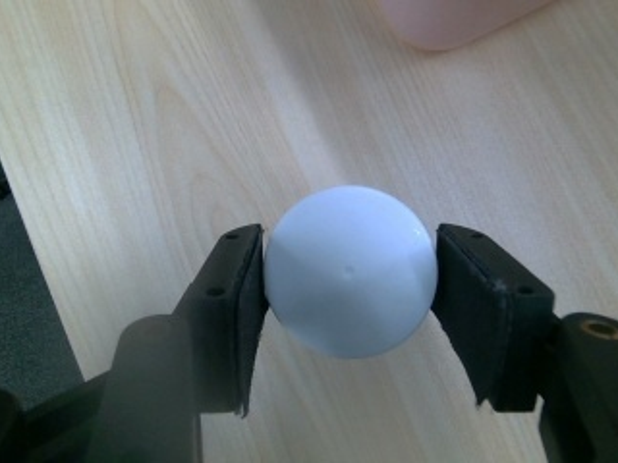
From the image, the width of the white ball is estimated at 37 millimeters.
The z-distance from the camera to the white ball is 88 millimeters.
